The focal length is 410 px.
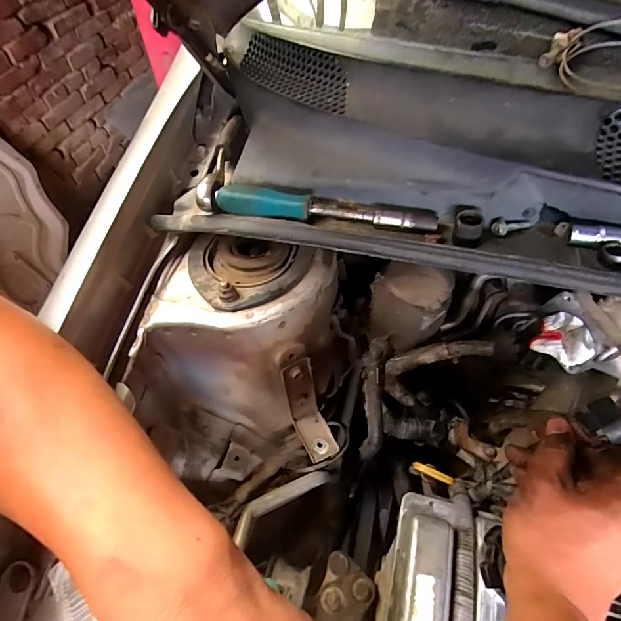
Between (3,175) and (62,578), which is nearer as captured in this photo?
(62,578)

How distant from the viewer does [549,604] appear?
0.786 ft

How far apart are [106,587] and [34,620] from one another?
159 millimetres

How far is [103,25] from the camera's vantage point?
176.3 centimetres

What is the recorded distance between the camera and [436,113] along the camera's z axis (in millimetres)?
315

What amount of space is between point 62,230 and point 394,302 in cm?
164.5

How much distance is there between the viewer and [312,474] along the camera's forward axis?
1.533ft

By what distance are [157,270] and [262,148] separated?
0.152m

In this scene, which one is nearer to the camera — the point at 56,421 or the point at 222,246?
the point at 56,421

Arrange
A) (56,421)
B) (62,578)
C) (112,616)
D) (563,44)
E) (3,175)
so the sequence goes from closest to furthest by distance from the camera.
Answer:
(112,616) < (56,421) < (62,578) < (563,44) < (3,175)

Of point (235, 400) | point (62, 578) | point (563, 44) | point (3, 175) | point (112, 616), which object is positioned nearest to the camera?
point (112, 616)

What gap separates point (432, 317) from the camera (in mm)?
403

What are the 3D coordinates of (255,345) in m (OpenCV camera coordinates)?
(-0.050, 0.032, 0.372)

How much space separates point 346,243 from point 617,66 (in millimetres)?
260

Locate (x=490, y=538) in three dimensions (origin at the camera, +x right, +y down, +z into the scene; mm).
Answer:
(143, 182, 325)

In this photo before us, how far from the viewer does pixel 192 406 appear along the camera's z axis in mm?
462

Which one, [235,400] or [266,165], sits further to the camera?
[235,400]

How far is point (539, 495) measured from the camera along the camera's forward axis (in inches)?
10.88

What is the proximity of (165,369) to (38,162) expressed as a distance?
1732 millimetres

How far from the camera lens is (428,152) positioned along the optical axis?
1.020 ft

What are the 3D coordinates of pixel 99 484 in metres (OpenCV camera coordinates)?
(-0.106, 0.087, 0.204)

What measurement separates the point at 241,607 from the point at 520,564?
0.184 m

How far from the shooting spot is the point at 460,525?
369 mm
